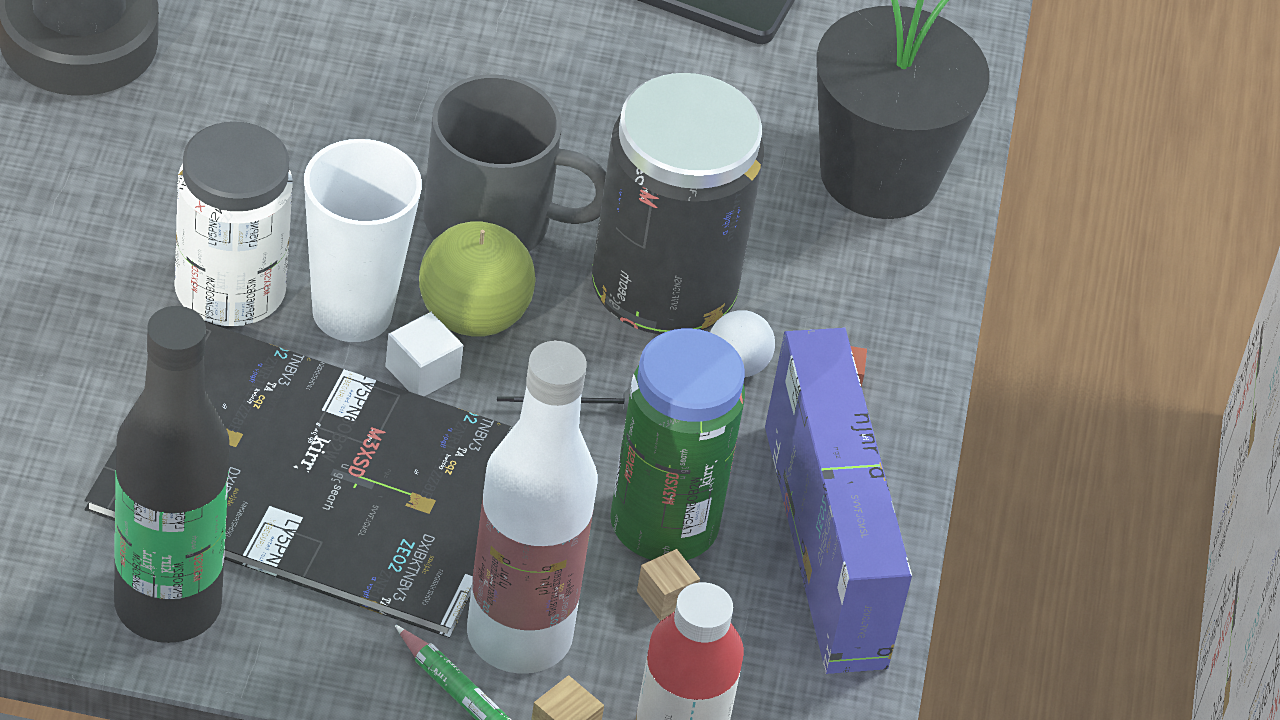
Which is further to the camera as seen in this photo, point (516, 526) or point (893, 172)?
point (893, 172)

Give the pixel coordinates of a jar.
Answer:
[233,223]

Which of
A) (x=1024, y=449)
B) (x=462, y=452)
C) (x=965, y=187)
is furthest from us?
(x=1024, y=449)

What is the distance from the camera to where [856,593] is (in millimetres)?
2219

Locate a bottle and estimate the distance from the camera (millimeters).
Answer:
[535, 522], 2150 millimeters

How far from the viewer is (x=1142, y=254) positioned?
3465mm

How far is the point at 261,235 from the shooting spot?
2.335m

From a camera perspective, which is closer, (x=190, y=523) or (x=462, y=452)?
(x=190, y=523)

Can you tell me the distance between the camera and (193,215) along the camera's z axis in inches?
91.63

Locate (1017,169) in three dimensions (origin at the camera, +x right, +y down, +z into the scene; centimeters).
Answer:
(32.8, -16.5, 351.5)

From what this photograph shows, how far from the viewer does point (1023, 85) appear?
11.760ft

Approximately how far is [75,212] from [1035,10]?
141.3 centimetres

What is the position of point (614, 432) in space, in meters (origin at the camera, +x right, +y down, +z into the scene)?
(-0.015, 0.043, 2.373)

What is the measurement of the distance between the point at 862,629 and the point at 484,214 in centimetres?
36.4

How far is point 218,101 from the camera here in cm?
251.4

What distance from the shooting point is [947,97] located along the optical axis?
8.033 ft

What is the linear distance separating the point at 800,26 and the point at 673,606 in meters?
0.492

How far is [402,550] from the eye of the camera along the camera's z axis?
2.287 metres

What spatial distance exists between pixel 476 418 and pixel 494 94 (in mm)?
215
